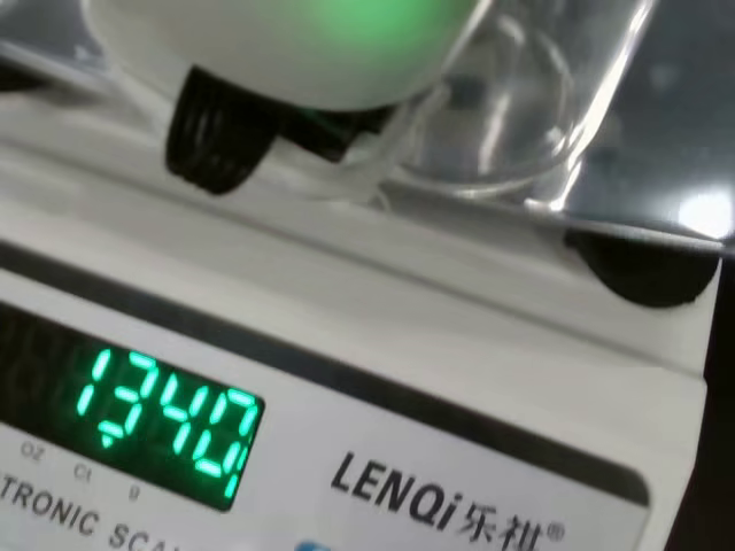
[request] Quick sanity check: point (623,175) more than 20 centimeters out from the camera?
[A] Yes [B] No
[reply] B
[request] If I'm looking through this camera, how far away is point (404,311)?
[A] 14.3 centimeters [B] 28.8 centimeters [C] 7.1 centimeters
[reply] A
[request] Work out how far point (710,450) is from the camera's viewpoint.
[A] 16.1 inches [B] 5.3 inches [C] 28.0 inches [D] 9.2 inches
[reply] B
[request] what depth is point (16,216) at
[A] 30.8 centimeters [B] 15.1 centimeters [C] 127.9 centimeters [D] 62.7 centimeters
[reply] B
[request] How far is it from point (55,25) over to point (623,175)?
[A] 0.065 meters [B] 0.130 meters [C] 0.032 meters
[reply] B
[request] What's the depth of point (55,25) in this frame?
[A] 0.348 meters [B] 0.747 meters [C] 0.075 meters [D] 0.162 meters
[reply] D
